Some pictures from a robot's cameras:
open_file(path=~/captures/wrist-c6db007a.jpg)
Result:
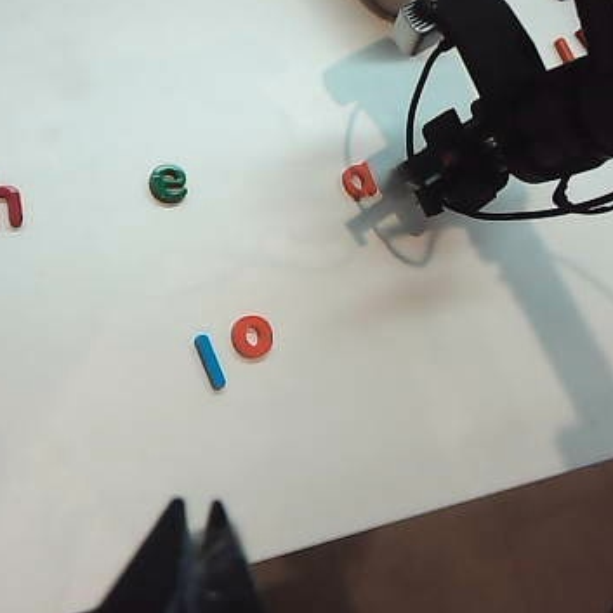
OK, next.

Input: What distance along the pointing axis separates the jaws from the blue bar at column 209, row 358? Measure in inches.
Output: 11.1 inches.
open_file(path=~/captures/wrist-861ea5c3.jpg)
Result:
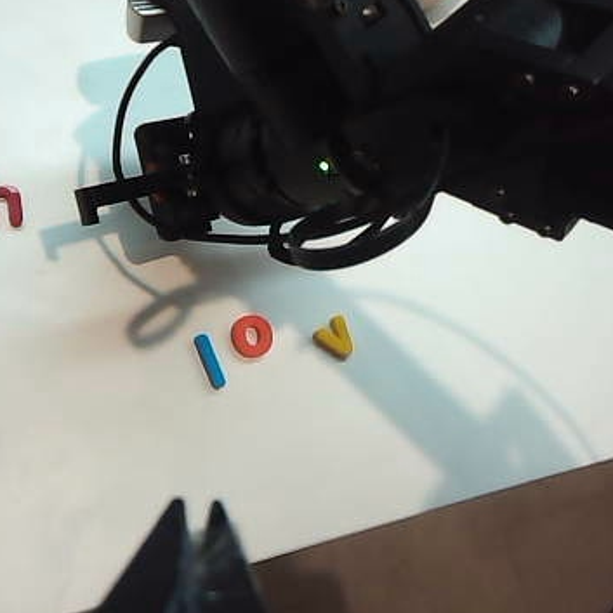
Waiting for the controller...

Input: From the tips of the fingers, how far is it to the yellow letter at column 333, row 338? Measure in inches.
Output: 15.1 inches.
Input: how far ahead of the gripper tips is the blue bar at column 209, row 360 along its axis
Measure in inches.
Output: 11.1 inches.
